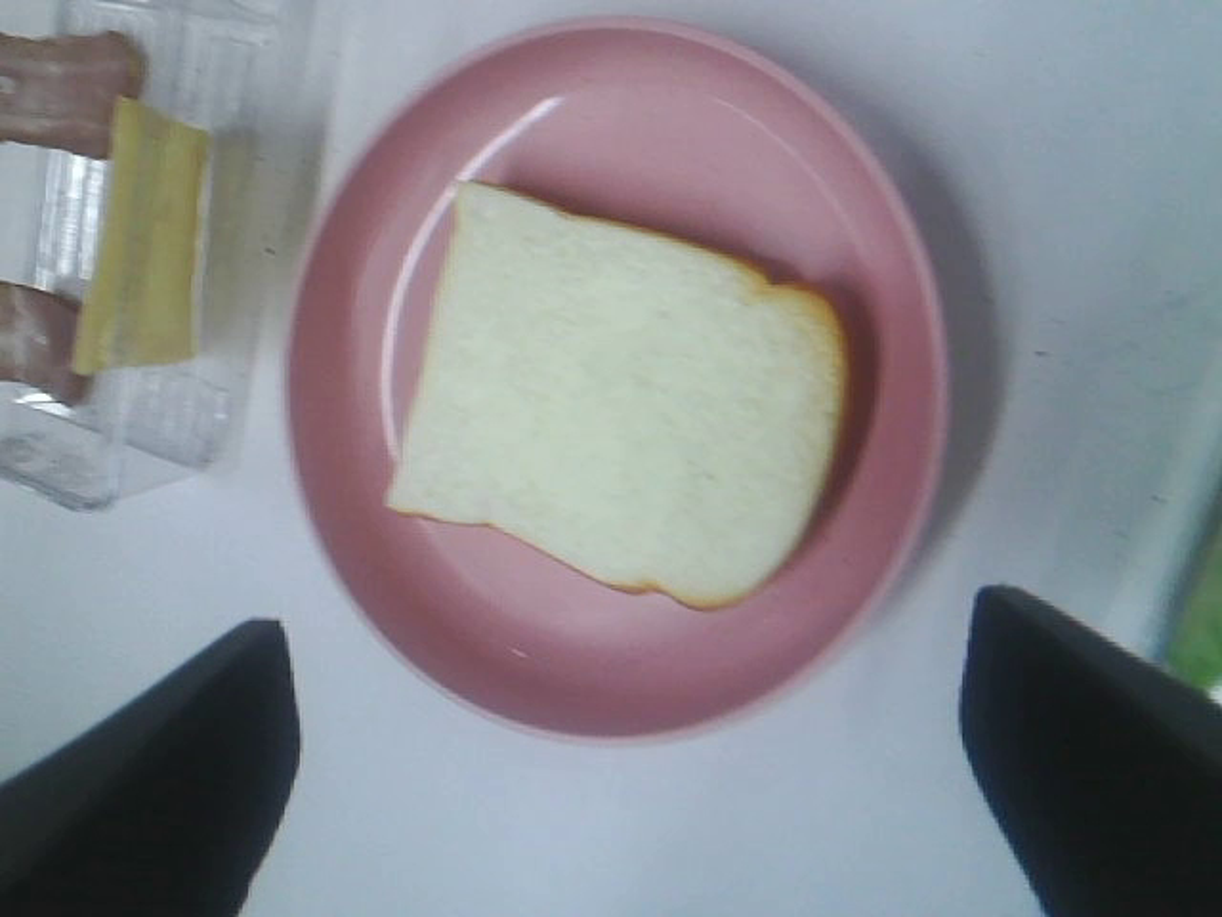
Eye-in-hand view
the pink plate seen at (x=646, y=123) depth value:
27.8 cm
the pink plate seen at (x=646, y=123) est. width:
20.2 cm
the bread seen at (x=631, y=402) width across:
12.6 cm
